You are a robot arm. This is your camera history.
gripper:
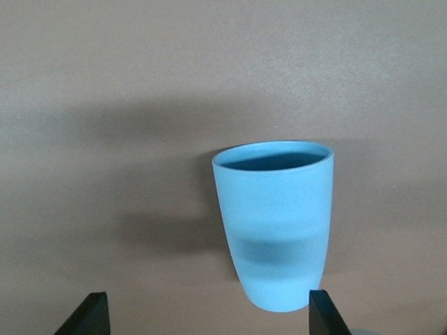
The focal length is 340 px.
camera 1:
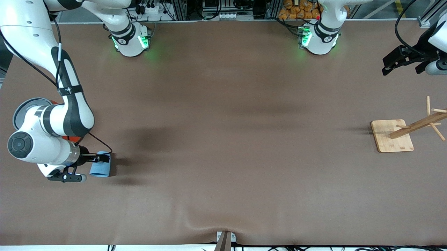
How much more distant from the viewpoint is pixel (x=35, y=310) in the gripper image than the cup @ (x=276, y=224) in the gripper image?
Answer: Approximately 3.7 inches.
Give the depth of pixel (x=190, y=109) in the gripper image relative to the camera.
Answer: I'd estimate 10.2 inches.
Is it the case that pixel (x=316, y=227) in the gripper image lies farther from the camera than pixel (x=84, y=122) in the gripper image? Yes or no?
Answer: no
